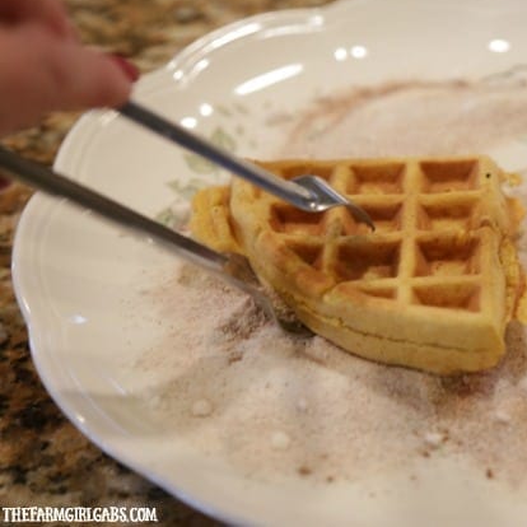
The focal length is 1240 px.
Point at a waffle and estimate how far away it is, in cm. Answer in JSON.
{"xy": [392, 266], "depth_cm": 37.0}
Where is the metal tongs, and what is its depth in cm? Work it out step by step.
Position in the image: (260, 177)
Edge pixels: (117, 108), (374, 225)
Apparent span = √((374 − 117)² + (225 − 108)²) = 282 px
Physical span ≈ 7.8 cm
Distance = focal length × physical span / apparent span = 1240 × 7.8 / 282 = 34.3 cm
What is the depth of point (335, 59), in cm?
47.5
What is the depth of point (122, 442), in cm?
32.5
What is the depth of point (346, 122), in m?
0.448
